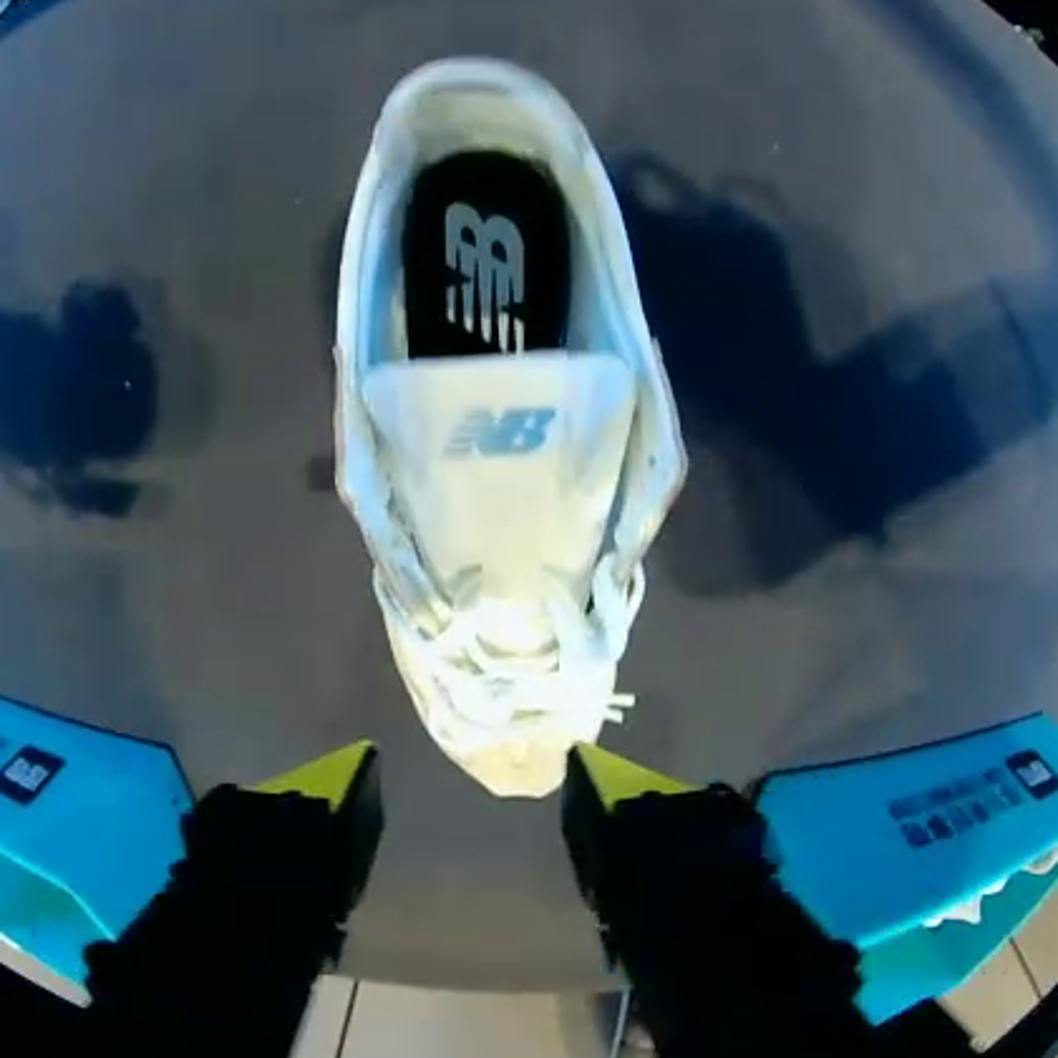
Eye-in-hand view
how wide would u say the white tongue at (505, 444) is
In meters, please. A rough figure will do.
Something like 0.06 m.
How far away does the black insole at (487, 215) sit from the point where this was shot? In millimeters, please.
I'd say 162 mm.
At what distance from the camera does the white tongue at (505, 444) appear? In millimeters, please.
129 mm from the camera.
